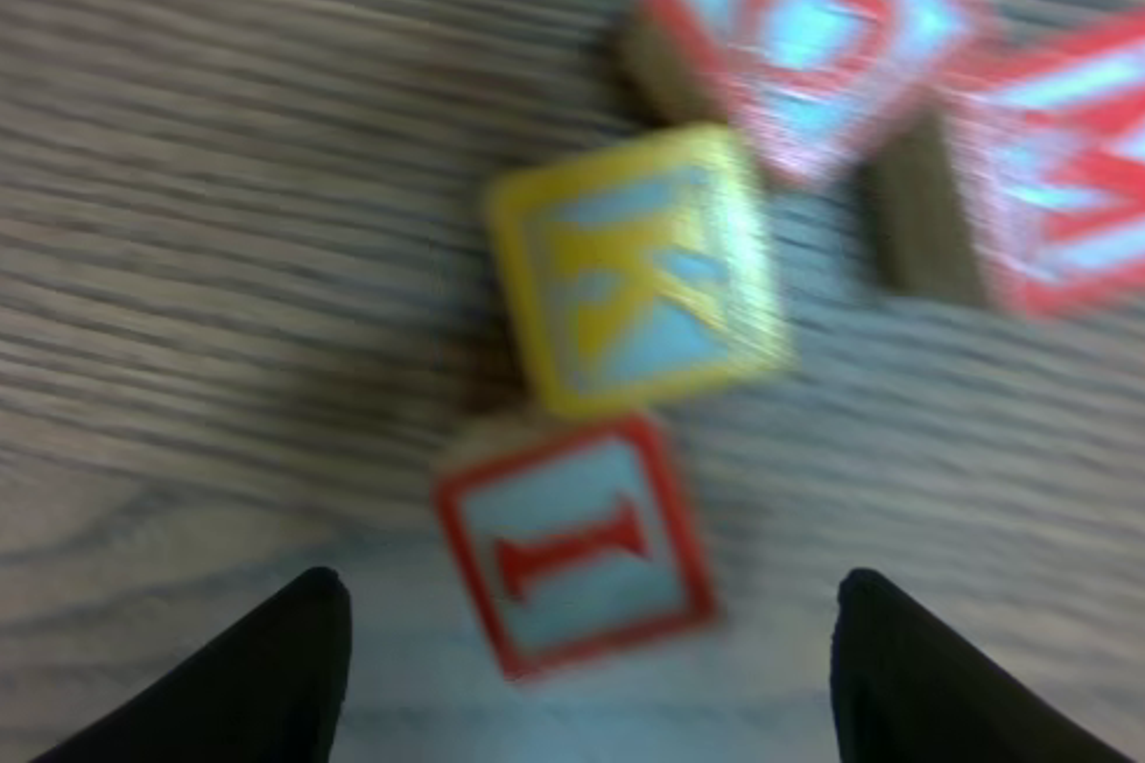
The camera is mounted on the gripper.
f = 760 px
What's the minimum gripper opening that fits around the red-and-white block located at column 565, row 509?
Answer:
Looks like 3.0cm.
Where along the depth axis is the red-and-white block located at column 565, row 509, counting from the camera?
Answer:
About 9.4cm from the camera.
